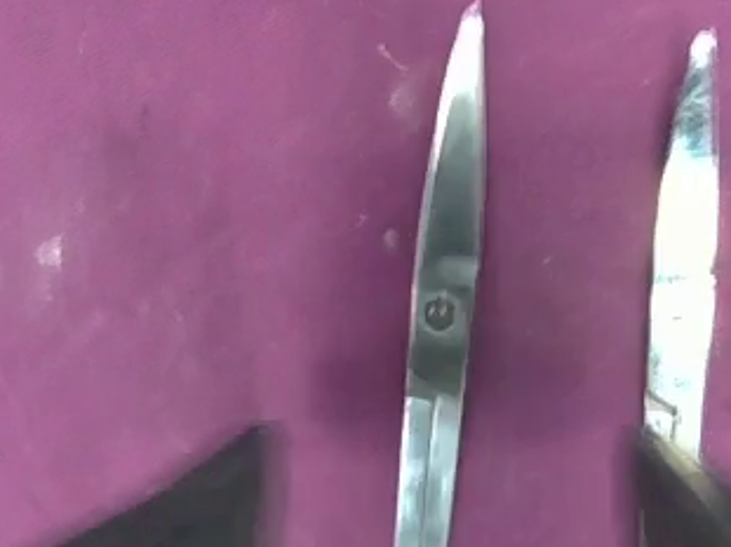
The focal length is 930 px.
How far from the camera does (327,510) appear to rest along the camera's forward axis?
0.572 ft

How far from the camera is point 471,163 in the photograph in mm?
152

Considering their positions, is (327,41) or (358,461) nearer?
(327,41)

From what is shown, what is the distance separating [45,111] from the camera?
0.512ft

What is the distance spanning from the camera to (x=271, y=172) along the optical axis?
0.156 metres

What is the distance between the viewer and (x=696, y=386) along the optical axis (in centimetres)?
16.0

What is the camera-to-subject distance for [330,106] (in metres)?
0.152

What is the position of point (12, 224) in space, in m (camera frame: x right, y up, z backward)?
(-0.059, 0.008, -0.162)

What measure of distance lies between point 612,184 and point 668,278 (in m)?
0.019

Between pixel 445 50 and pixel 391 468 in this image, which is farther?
pixel 391 468

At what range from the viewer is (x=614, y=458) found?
0.167m

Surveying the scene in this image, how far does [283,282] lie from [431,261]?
26mm

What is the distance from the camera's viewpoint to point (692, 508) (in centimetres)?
10.2

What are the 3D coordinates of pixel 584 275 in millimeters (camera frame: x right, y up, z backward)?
(38, 0, -157)

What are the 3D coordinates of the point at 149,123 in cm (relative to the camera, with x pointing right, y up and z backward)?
(-3.5, 2.4, -15.5)

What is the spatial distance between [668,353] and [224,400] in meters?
0.080

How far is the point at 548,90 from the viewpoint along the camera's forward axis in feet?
0.488

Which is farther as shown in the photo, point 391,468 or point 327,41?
point 391,468

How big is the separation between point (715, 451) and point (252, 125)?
0.332 ft

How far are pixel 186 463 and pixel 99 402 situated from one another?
0.063 ft
